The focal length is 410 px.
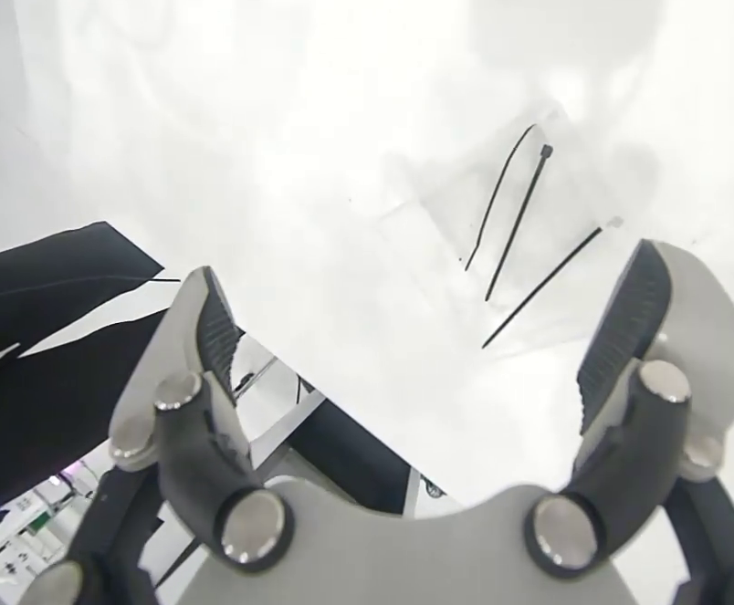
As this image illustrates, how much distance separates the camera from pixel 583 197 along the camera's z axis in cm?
16.9

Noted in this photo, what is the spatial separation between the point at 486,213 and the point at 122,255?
2.695 ft

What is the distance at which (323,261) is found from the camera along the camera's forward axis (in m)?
0.279

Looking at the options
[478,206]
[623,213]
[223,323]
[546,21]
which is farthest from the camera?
[478,206]

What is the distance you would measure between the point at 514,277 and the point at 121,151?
0.314 meters

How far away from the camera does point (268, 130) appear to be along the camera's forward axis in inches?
9.49

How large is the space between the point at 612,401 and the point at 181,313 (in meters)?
0.101

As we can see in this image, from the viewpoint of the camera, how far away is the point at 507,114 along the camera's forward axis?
0.545ft

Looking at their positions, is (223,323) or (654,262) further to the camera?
(223,323)

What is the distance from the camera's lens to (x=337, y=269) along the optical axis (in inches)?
10.87

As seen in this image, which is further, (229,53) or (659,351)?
(229,53)

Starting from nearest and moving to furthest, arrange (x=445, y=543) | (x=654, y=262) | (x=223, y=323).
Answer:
(x=445, y=543) < (x=654, y=262) < (x=223, y=323)

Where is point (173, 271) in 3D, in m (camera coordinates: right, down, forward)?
(-0.170, -0.032, 0.386)

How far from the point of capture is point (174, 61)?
251mm

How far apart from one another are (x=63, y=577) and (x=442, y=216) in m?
0.185

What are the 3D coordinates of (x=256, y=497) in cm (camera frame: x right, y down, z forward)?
(-1.6, 2.8, 6.8)

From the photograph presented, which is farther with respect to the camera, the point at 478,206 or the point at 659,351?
the point at 478,206

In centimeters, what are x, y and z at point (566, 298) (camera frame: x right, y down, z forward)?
(10.4, -0.3, 20.2)

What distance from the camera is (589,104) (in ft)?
0.483

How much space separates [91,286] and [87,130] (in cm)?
53.9

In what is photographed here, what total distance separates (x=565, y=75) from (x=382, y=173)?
0.339 ft

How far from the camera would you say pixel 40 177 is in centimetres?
189.2

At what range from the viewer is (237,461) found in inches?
3.36
